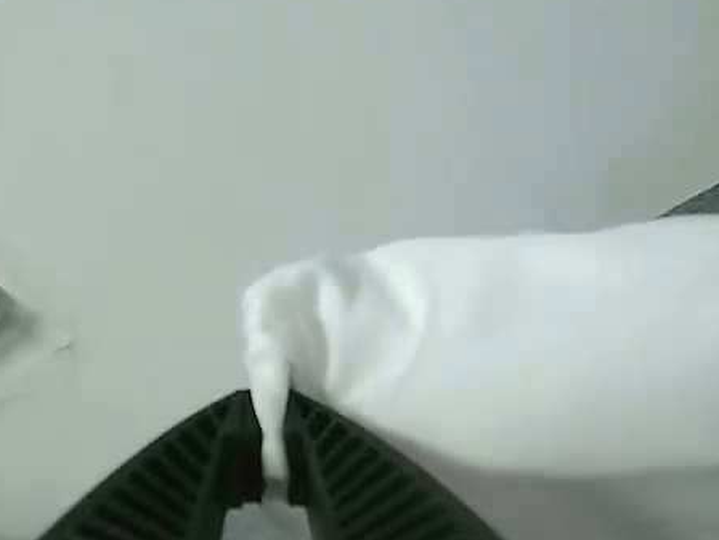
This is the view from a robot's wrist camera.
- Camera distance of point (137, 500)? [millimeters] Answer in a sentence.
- Point (137, 500) sits 97mm from the camera.
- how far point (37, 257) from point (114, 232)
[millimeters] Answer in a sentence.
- The distance from point (37, 257) to point (114, 232) is 68mm.
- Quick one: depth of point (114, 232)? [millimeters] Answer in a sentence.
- The distance from the camera to point (114, 232) is 571mm.
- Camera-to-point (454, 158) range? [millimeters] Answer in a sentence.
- The depth of point (454, 158) is 579mm.
